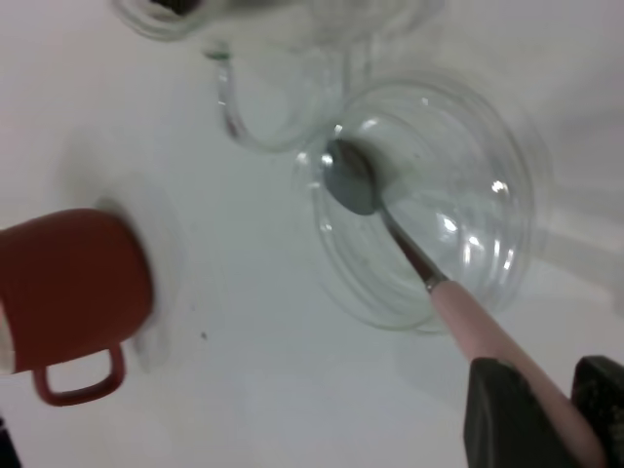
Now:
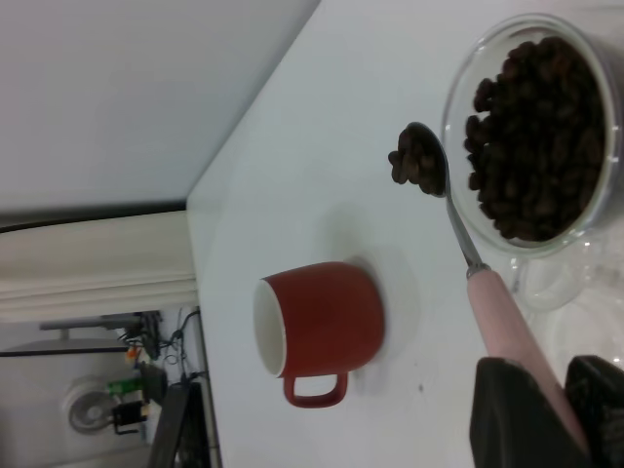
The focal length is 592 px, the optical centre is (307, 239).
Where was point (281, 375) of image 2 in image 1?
[18, 370]
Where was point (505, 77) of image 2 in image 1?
out of view
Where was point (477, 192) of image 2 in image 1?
out of view
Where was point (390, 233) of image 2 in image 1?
[132, 158]
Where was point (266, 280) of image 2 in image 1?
out of view
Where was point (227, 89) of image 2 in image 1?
out of view
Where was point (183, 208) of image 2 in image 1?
out of view
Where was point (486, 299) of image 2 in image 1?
moved
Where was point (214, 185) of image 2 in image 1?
out of view
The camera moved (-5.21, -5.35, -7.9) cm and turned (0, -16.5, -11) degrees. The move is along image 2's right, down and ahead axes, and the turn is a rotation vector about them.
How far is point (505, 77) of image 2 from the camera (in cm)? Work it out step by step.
Same point in image 1: out of view, so can't triangulate
Depth ≈ 23.7 cm
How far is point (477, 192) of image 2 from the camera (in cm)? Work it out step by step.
Same point in image 1: out of view, so can't triangulate
Depth ≈ 25.6 cm
